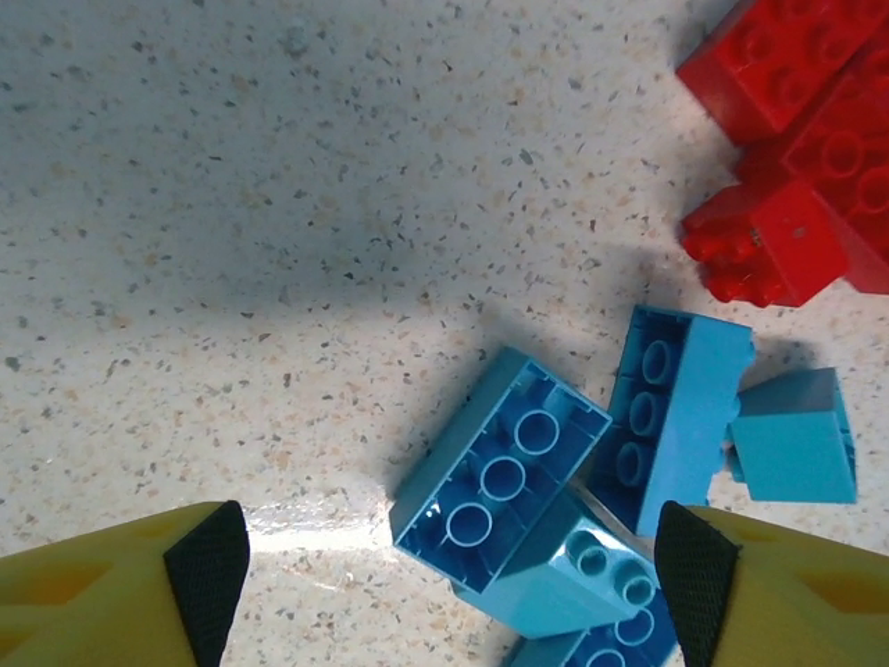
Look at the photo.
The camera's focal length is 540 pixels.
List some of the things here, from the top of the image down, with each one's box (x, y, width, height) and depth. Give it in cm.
- red toy brick: [678, 0, 211, 145]; 15.0 cm
- red toy brick: [736, 31, 153, 262]; 15.5 cm
- red toy brick: [682, 178, 165, 129]; 14.4 cm
- blue toy brick: [588, 306, 168, 230]; 14.6 cm
- blue toy brick: [389, 347, 222, 246]; 15.6 cm
- blue toy brick: [729, 368, 128, 135]; 16.2 cm
- blue toy brick: [453, 489, 205, 149]; 13.9 cm

